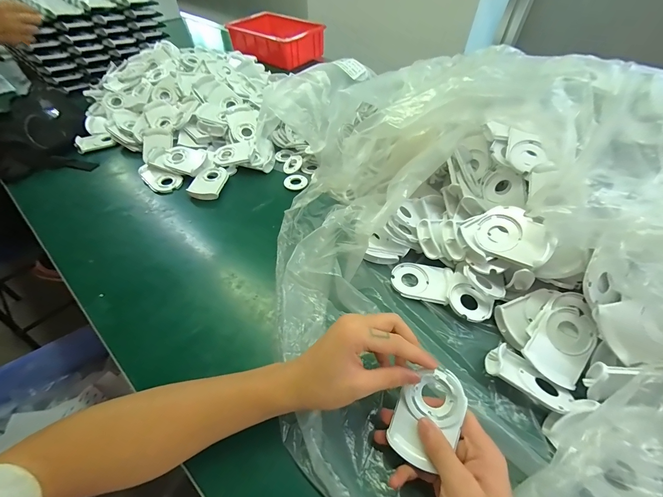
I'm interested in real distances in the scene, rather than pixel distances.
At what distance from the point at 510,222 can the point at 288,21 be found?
50.75 inches

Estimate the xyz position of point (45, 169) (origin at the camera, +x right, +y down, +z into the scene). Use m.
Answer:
(-0.566, -0.156, 0.573)

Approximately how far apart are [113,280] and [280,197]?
290 millimetres

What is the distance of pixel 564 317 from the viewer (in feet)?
1.080

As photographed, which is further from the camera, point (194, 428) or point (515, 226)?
point (515, 226)

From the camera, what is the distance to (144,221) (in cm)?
49.3

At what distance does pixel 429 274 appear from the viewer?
1.358ft

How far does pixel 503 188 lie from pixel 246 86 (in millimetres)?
609

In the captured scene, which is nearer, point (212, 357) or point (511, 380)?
point (511, 380)

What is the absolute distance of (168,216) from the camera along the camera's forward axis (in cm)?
50.5

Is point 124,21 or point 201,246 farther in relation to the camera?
point 124,21

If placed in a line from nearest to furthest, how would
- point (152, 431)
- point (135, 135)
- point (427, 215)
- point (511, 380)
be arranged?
point (152, 431) → point (511, 380) → point (427, 215) → point (135, 135)

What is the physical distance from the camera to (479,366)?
13.21 inches

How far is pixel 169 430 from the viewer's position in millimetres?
246

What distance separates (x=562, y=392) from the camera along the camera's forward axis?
309 millimetres

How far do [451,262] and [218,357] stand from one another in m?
0.336

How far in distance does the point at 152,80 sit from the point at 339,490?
85.9 centimetres

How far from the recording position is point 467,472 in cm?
22.1

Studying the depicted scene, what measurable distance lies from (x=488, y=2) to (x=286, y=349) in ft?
4.093

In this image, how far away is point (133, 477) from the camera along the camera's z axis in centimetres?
24.9

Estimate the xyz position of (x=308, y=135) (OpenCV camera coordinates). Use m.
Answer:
(-0.044, -0.212, 0.542)

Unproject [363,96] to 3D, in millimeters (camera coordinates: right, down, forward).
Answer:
(50, -235, 449)

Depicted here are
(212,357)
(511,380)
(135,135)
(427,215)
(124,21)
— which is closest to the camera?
(511,380)
